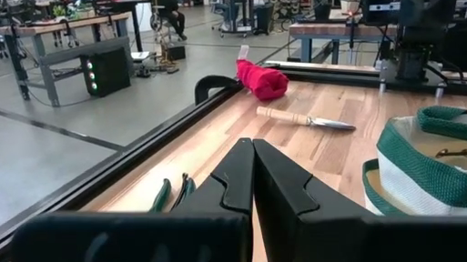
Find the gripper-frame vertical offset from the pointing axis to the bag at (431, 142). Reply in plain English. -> Go 0.037m down.
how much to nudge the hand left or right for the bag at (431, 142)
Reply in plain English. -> 0.132m right, roughly.
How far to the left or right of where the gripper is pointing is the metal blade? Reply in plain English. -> Best guess: 0.157m right.
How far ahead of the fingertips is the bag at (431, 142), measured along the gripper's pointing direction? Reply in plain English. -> The bag at (431, 142): 0.084m.
